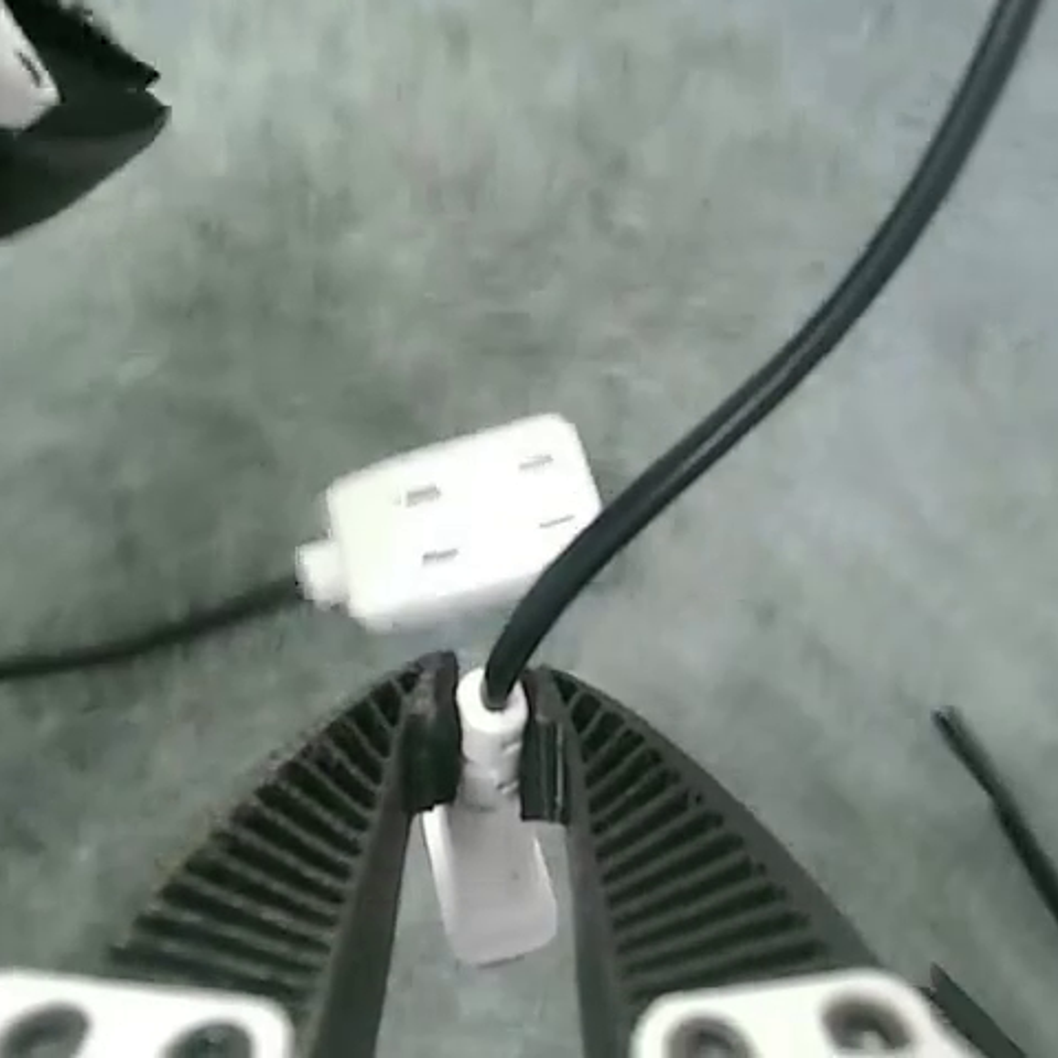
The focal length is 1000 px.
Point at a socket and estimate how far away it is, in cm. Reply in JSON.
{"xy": [461, 523], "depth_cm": 19.2}
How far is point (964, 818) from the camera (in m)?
0.200
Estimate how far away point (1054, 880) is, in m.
0.198
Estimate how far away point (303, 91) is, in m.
0.256
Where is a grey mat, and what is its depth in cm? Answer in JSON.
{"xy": [1030, 662], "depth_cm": 21.3}
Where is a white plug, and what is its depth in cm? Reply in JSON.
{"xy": [490, 880], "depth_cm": 14.0}
